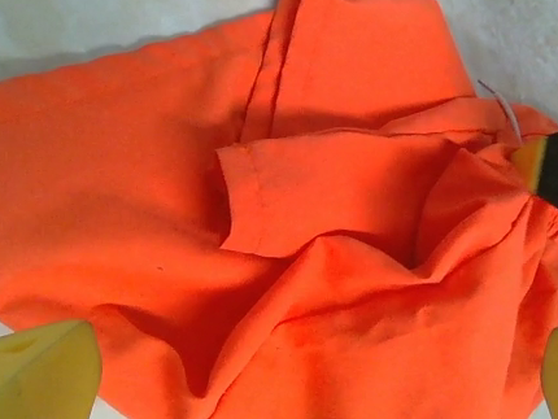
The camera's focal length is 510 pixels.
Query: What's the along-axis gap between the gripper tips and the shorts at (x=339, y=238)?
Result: around 12.8 centimetres
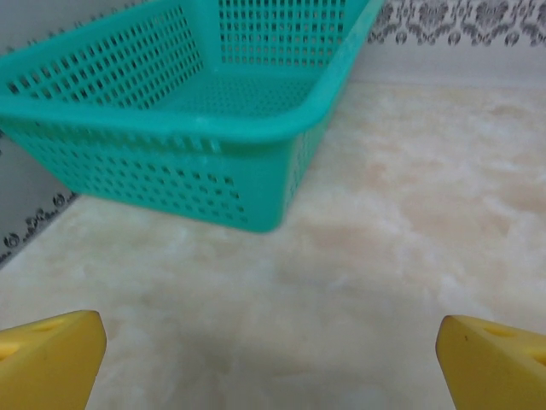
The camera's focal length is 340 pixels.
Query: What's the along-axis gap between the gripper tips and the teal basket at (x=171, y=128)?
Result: around 8.0 centimetres
